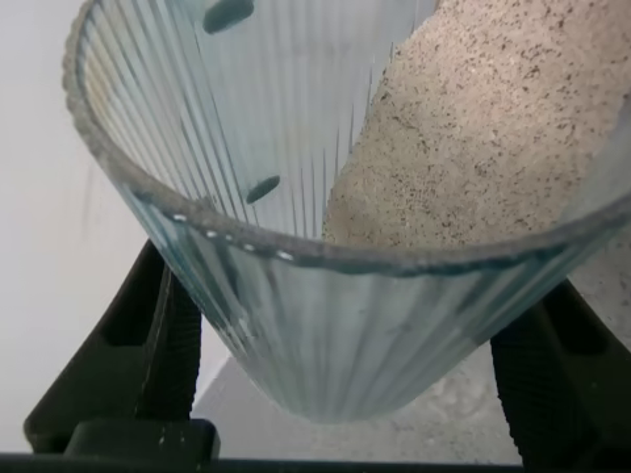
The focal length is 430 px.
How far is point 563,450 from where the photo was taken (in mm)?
75

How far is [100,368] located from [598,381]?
8.5cm

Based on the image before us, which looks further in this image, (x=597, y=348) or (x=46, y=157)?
(x=46, y=157)

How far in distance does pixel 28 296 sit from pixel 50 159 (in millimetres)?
158

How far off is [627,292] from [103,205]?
1.219 feet

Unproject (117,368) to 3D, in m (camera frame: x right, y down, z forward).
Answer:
(-0.034, 0.023, 0.072)

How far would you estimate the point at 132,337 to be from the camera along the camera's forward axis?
8.2cm

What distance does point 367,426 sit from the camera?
1.161 ft

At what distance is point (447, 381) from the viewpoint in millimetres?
282

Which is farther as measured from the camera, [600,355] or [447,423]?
[447,423]

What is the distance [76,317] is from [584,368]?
46.7cm

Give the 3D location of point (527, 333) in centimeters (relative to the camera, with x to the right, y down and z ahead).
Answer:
(4.3, 2.0, 8.7)

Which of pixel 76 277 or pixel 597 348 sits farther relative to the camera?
pixel 76 277

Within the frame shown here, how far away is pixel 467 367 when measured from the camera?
0.881ft

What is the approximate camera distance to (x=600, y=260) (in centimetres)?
20.4

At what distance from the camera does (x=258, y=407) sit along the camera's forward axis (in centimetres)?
56.2

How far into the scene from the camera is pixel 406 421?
1.025ft
